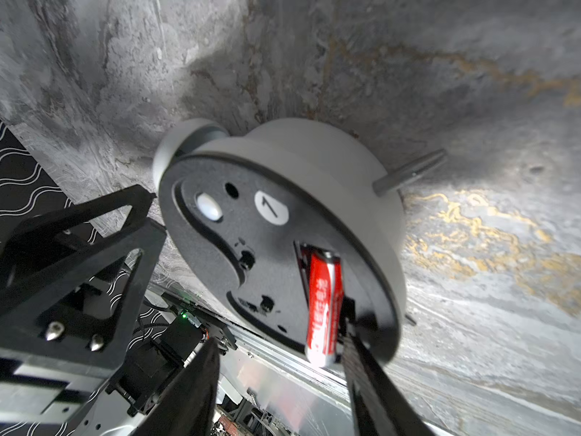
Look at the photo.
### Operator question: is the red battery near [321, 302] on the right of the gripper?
Yes.

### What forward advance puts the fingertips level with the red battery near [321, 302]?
0.3 in forward.

